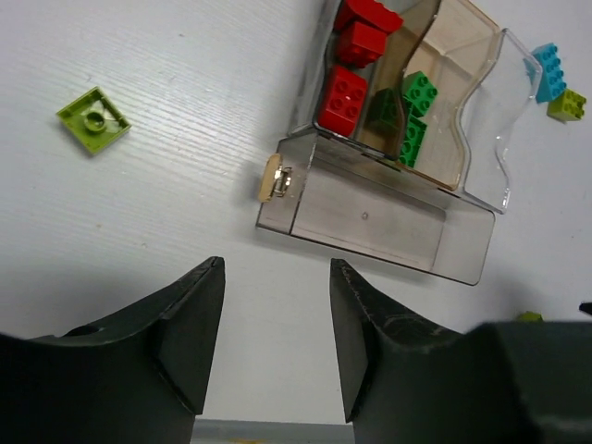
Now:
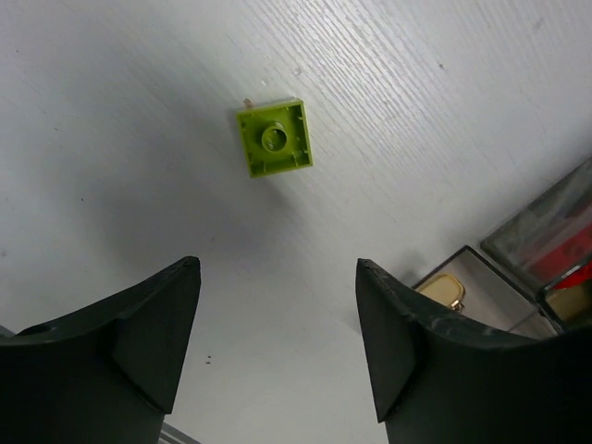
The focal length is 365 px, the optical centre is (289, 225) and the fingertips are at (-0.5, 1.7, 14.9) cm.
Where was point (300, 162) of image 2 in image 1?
[121, 130]
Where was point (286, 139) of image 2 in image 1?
[102, 117]
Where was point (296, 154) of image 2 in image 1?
[115, 130]
